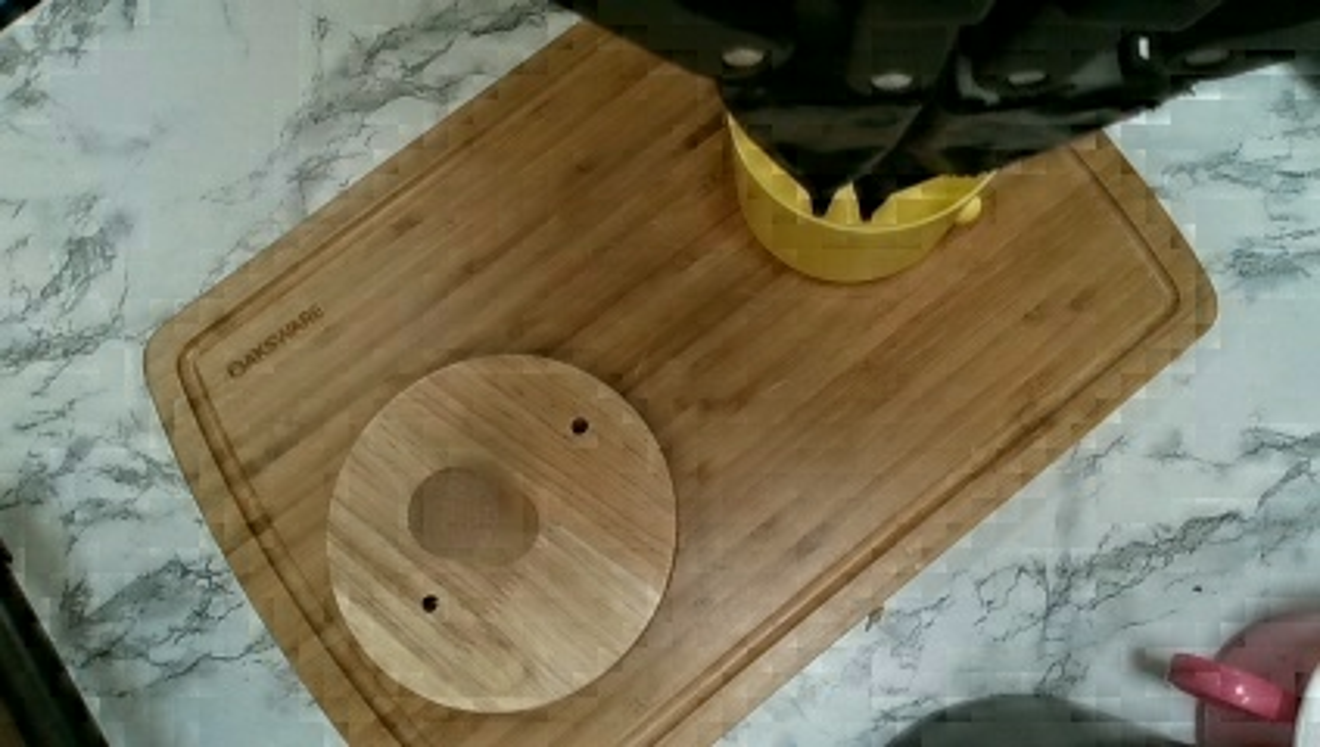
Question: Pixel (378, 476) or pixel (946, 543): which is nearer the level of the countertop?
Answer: pixel (946, 543)

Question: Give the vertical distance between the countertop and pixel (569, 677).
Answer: 4.5 centimetres

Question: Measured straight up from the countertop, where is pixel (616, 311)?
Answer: 1.6 centimetres

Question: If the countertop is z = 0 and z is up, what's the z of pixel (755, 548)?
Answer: 1.8 centimetres

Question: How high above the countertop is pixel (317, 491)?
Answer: 1.7 centimetres

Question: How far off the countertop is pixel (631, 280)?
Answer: 1.6 centimetres

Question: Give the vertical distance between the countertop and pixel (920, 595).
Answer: 0.0 centimetres

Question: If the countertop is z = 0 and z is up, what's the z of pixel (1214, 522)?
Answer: 0.0 centimetres

